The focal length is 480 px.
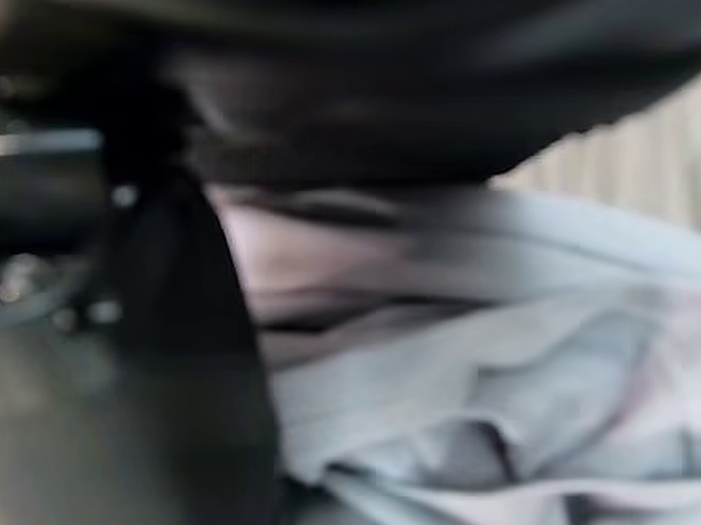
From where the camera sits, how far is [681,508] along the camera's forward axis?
108mm

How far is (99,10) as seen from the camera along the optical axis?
57 mm

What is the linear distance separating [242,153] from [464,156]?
4.4 cm

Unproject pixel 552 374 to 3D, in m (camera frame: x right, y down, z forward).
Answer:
(0.048, 0.027, 0.111)

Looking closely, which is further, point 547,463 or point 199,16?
point 547,463

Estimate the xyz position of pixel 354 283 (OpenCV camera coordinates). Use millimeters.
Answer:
(1, 5, 119)

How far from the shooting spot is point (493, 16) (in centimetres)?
6.4

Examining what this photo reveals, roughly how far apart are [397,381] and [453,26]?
7.2 cm

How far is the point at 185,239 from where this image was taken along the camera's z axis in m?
0.074

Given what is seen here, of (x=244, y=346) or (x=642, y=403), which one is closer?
(x=244, y=346)

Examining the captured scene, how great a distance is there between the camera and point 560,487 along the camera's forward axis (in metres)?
0.108

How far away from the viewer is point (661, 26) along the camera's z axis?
0.070 meters

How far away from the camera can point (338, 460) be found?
0.104 m

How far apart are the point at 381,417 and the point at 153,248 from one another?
61 mm

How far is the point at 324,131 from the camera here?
0.280 feet

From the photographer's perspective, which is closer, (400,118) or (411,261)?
(400,118)

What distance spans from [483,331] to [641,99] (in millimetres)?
57

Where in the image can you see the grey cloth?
(550, 412)
